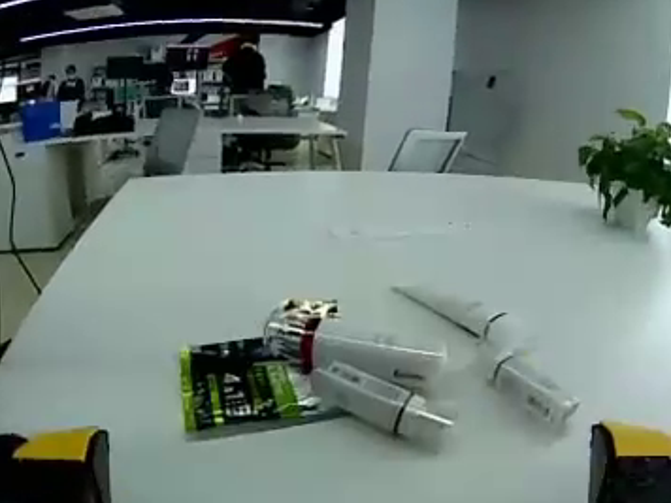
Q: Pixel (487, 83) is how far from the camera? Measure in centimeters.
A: Roughly 333 cm.
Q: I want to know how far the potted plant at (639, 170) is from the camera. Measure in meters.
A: Roughly 0.81 m.
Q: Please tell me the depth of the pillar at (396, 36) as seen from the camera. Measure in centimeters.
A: Roughly 269 cm.
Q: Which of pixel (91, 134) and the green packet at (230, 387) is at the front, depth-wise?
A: The green packet at (230, 387).
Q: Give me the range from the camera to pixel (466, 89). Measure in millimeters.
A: Roughly 3608 mm.
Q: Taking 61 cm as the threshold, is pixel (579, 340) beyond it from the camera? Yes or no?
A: No.
